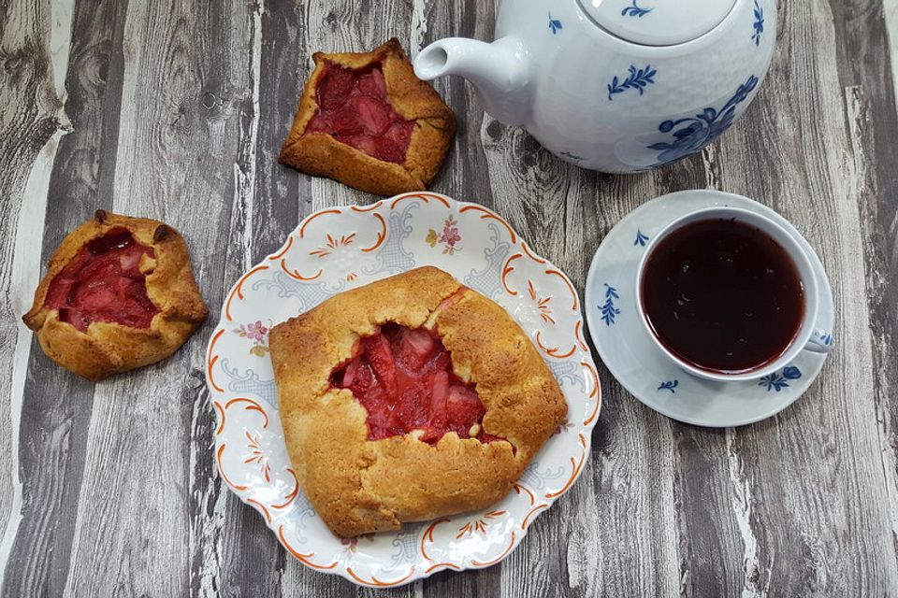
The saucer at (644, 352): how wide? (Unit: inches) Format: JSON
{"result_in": 5.6}
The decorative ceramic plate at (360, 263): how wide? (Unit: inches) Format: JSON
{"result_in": 9.2}
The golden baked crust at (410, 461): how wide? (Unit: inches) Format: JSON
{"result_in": 6.2}
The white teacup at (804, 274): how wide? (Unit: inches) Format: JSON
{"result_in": 3.6}
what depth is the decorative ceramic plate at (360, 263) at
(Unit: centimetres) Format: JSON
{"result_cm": 72.2}
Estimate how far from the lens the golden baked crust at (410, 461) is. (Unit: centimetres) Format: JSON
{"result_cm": 66.5}
